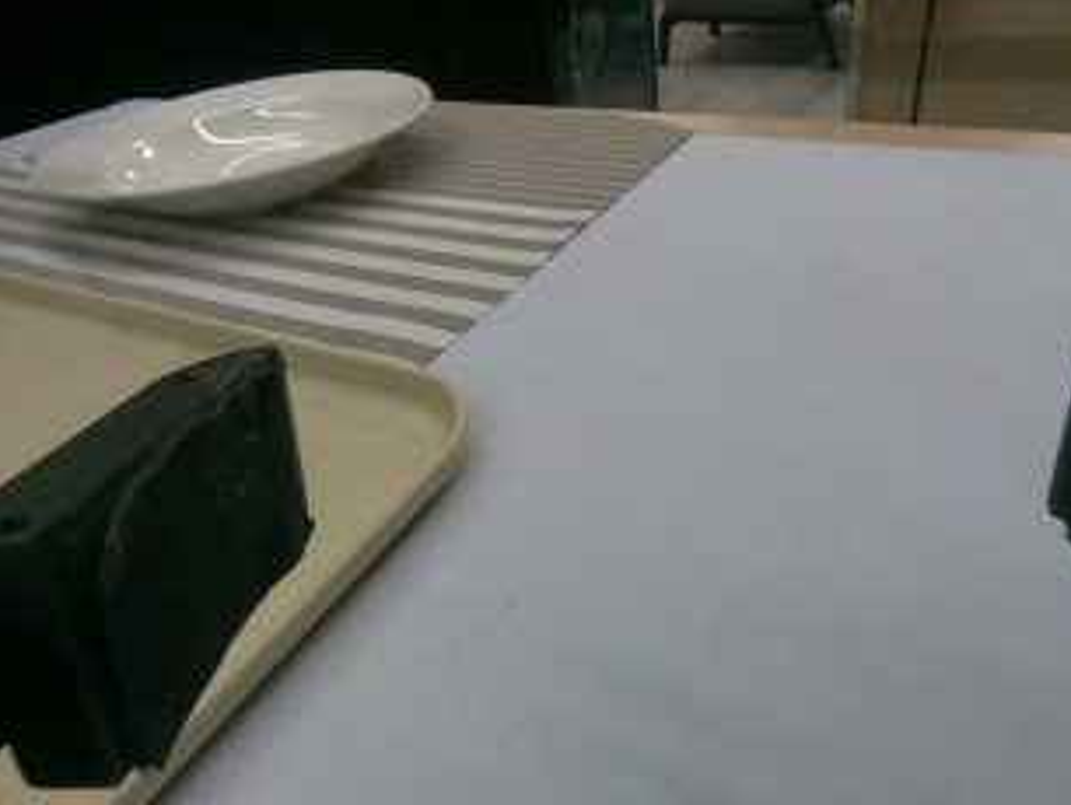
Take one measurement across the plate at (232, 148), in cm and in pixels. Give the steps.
Real span ≈ 18.6 cm
Edge pixels: (38, 189), (419, 113)
Span in pixels = sqrt((419 - 38)^2 + (189 - 113)^2) = 389 px
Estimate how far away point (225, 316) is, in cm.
31.5
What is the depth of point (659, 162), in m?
0.422
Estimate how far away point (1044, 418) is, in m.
0.218
